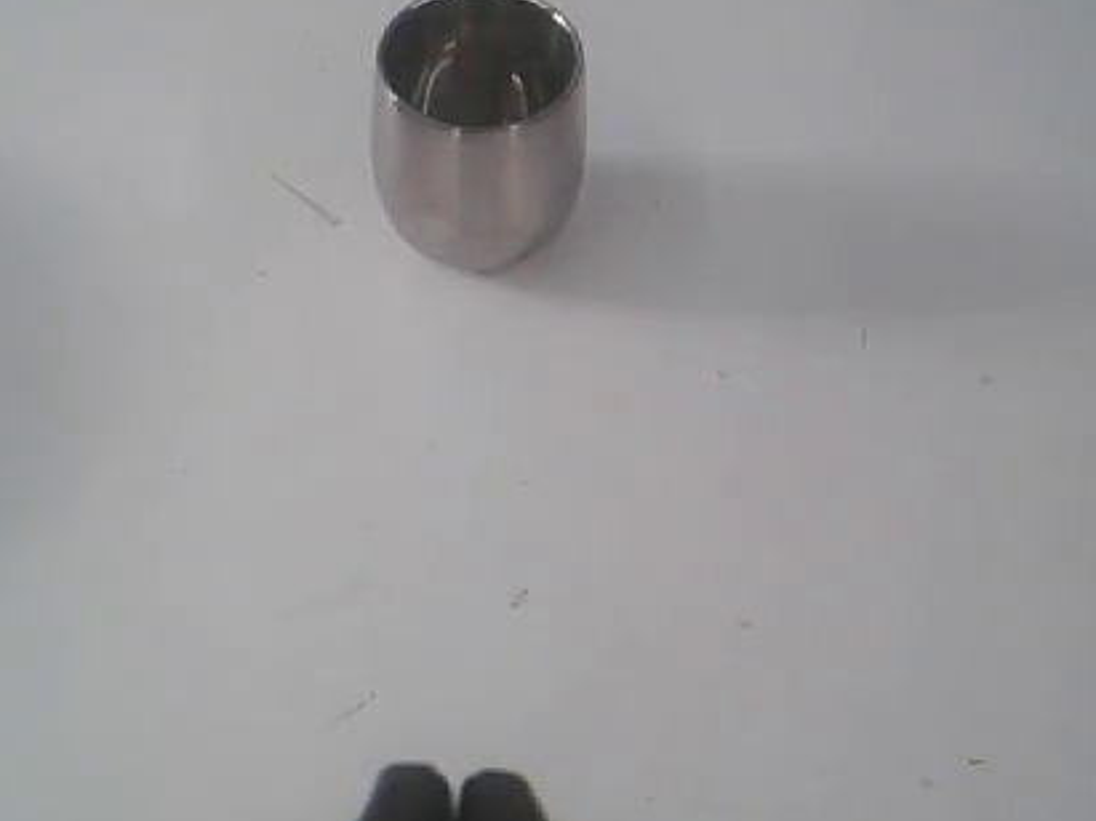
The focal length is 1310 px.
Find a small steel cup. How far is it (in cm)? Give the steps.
Position in the image: (478, 65)
Opposite edges: (374, 129), (585, 129)
Apparent size = 585 - 374 = 211 px
Real size: about 7.0 cm
Depth = focal length * real size / apparent size = 1310 * 7.0 / 211 = 43.5 cm
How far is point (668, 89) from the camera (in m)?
0.519
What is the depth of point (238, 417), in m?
0.446
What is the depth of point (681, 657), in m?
0.399
